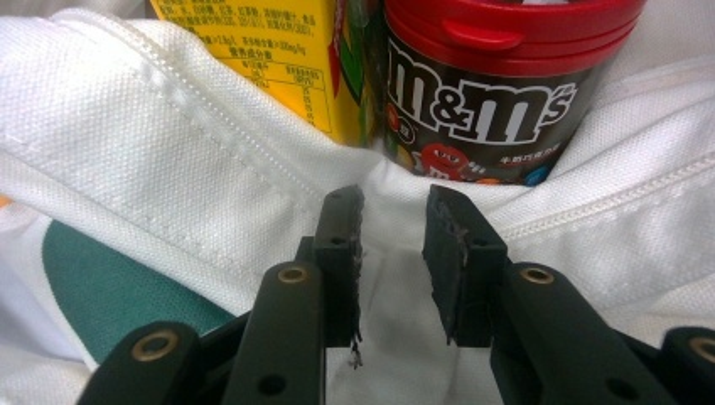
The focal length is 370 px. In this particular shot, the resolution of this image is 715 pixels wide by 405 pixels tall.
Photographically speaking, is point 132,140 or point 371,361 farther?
point 371,361

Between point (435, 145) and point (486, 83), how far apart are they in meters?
0.026

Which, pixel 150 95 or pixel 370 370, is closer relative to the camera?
pixel 150 95

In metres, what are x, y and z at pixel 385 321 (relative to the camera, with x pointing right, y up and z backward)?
(0.009, -0.036, -0.111)

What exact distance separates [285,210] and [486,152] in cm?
5.9

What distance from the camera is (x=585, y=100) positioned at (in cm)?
9.7

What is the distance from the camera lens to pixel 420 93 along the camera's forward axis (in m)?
0.098

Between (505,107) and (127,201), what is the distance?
0.091m

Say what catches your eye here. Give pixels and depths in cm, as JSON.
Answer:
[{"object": "white tote bag", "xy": [171, 161], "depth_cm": 8.3}]

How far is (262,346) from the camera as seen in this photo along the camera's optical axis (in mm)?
50

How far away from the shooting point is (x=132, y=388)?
4.6cm

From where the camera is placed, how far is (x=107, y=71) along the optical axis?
76 mm

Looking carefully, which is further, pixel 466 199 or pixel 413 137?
pixel 413 137

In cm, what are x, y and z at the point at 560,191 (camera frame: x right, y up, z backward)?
(5.8, 0.3, -10.5)

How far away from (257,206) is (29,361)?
8.4 centimetres

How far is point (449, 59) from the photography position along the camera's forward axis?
86 millimetres

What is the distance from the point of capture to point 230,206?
0.092 m

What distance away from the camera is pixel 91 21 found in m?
0.078
